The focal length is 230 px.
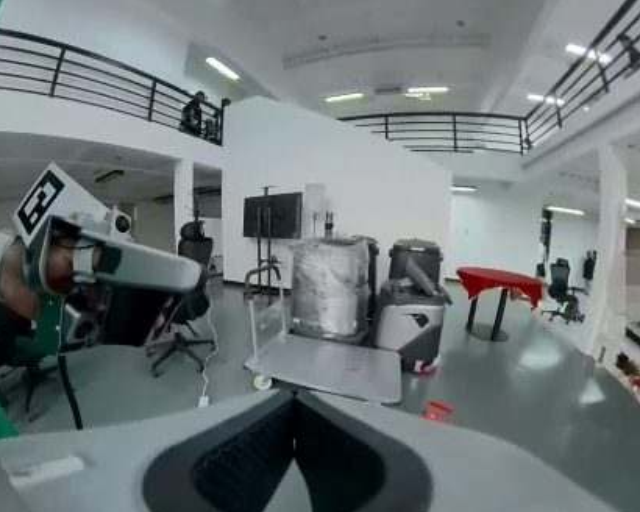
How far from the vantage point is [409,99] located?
683.2 cm

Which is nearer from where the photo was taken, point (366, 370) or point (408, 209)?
point (366, 370)

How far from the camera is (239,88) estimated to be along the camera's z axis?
6.196 meters

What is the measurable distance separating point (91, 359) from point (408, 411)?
273.3 cm

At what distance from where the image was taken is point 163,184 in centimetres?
559.1

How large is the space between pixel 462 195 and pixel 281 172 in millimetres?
4413

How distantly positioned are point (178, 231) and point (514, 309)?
604.4cm

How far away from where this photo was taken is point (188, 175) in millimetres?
3610

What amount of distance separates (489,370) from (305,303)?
185.2 cm

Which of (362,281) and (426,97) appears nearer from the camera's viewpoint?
(362,281)

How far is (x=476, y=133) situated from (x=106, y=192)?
9.554m

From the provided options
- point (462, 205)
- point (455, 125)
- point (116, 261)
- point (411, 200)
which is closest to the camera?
point (116, 261)

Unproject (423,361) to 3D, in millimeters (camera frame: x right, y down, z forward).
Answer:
(880, 861, 1793)

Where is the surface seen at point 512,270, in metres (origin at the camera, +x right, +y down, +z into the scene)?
(4.768, 0.284, 5.036)

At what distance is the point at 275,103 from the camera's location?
380.4 cm

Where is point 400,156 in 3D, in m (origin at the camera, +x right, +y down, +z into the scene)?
(1.160, -1.424, 3.238)

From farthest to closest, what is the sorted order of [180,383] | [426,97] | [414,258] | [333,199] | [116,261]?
1. [426,97]
2. [333,199]
3. [414,258]
4. [180,383]
5. [116,261]

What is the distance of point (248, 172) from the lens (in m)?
4.146

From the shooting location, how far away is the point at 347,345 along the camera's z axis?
6.419 ft

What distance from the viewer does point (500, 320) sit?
7.856 feet

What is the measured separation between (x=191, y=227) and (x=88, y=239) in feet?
6.679

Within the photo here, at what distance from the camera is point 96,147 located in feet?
8.105

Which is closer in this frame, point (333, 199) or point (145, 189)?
point (333, 199)
